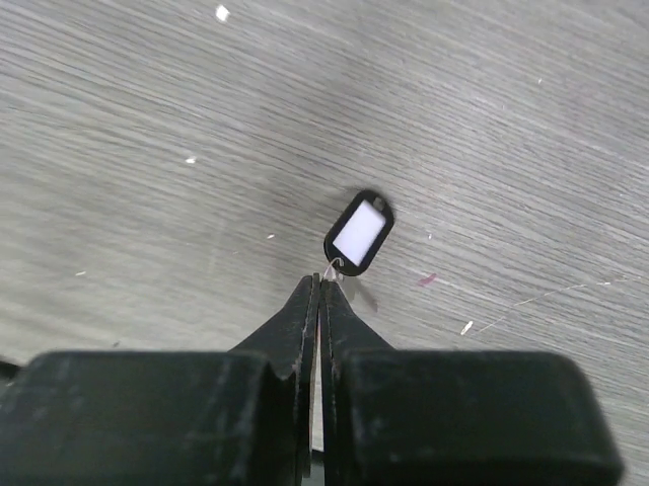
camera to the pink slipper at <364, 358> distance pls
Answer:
not in the image
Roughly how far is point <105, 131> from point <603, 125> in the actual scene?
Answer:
22.5 cm
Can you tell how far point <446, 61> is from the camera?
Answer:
17.1 cm
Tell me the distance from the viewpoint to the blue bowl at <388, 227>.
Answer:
not in frame
